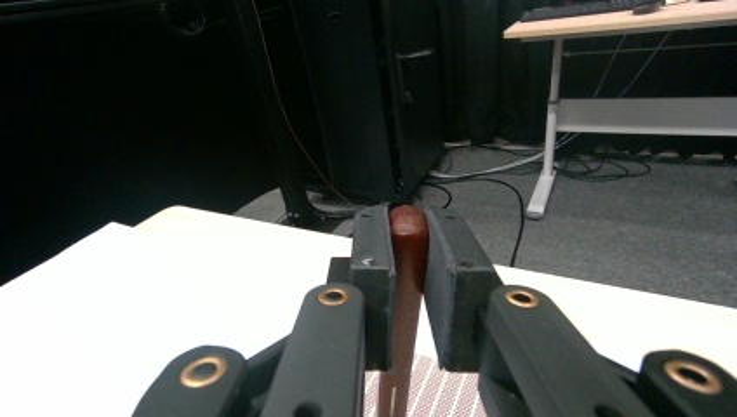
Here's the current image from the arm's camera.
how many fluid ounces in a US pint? 16 fl oz
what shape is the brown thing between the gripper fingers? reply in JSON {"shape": "long and thin with a rounded end"}
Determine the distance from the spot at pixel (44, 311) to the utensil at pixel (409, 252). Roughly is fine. About 510 mm, straight-line.
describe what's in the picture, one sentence A dark two-finger gripper holds a brown stick-like handle over a white table, with a black cabinet, loose cables and a light-topped desk on grey carpet behind.
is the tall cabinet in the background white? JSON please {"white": false, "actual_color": "black"}
